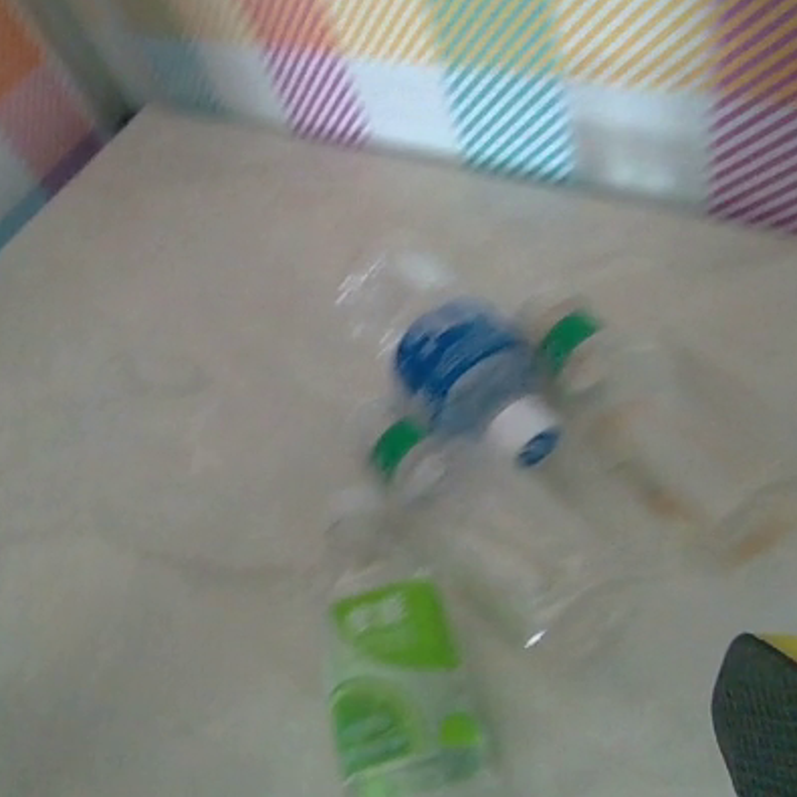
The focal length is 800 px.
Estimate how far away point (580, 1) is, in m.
0.425
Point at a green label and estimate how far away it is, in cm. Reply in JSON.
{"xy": [394, 624], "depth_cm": 33.6}
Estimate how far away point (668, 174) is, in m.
0.476
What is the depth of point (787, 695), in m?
0.080
